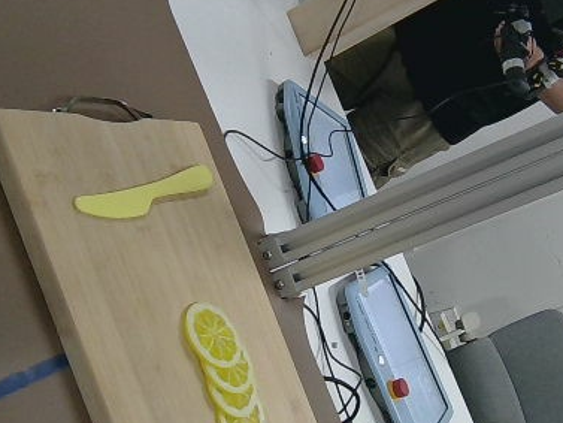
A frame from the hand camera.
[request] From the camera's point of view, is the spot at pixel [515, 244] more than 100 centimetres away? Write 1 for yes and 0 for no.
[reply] 1
